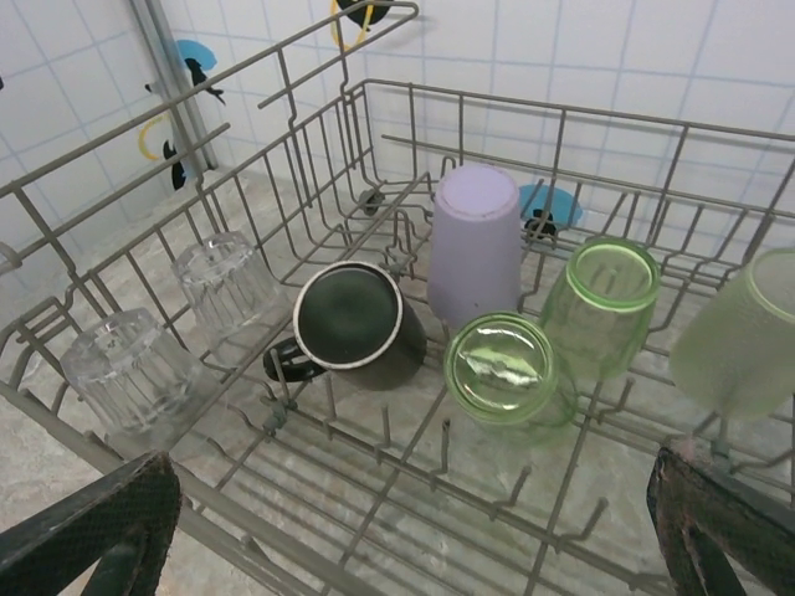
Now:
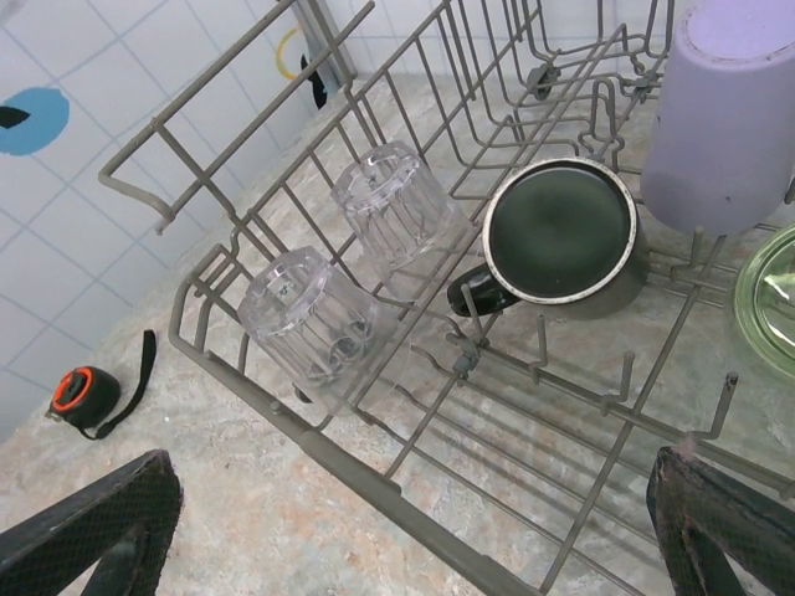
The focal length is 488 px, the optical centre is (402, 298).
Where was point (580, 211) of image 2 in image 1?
[366, 301]
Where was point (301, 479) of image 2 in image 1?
hidden
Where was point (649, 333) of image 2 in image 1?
[425, 404]
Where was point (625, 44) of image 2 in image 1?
[429, 185]
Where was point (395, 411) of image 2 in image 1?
[207, 469]
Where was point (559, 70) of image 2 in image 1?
[384, 195]
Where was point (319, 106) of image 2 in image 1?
[176, 187]
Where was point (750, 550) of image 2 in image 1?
on the gripper
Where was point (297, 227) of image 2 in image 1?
[134, 295]
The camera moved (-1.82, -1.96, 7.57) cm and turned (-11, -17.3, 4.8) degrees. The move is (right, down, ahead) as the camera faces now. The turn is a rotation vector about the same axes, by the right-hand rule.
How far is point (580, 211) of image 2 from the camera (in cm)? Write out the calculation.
Same point in image 1: (366, 301)
Lens distortion: small
Corrected for the turn = (366, 301) rotated by (11, 17.3, -4.8) degrees = (513, 201)
Parallax in x = 513 - 580 = -67 px
Pixels from centre = 513 - 402 = 111 px
Depth = (focal length * move right - pixels from centre * move ahead) / parallax = (488 * (-1.82) - 111 * 7.57) / (-67) = (-888.16 - 840.27) / (-67) = -1728.43 / (-67) = 25.8 cm
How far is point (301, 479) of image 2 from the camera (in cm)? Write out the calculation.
Same point in image 1: hidden, so can't triangulate
Estimated depth: about 36.2 cm
